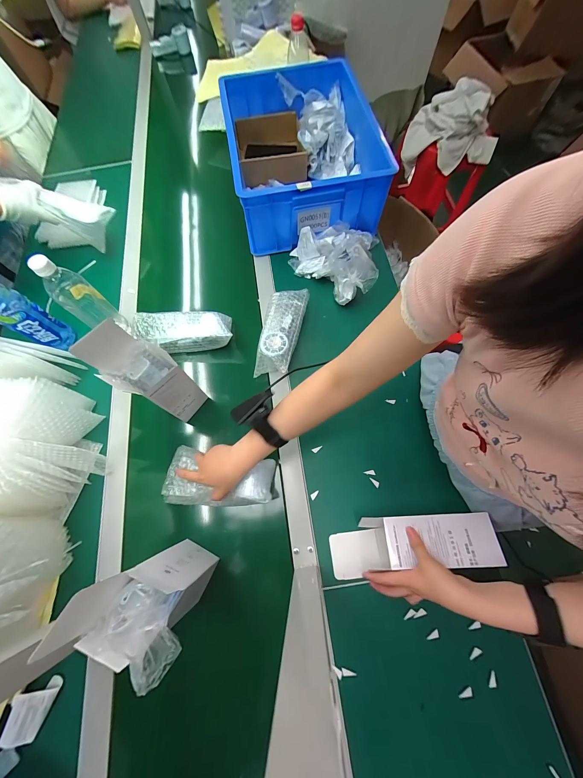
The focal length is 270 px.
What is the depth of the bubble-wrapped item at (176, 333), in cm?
60.2
